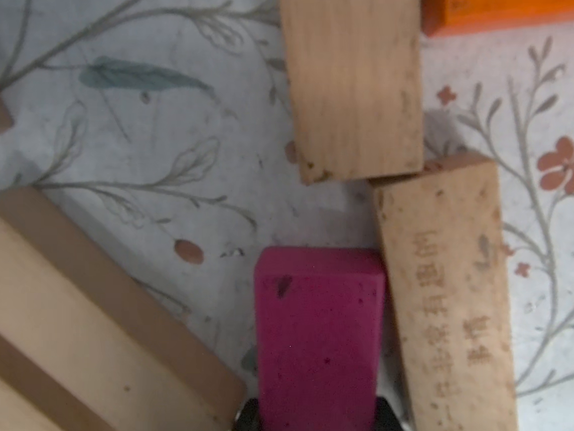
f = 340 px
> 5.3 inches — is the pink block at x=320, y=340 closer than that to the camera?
Yep.
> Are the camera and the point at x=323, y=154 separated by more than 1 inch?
Yep.
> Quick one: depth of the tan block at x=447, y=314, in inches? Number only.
2.8
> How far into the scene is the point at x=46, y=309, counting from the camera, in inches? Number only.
3.2
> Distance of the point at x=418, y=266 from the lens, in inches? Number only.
2.7
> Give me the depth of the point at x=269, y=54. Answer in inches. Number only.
2.9
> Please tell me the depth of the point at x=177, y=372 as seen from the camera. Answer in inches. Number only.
3.3
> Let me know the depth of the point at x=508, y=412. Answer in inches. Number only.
3.0
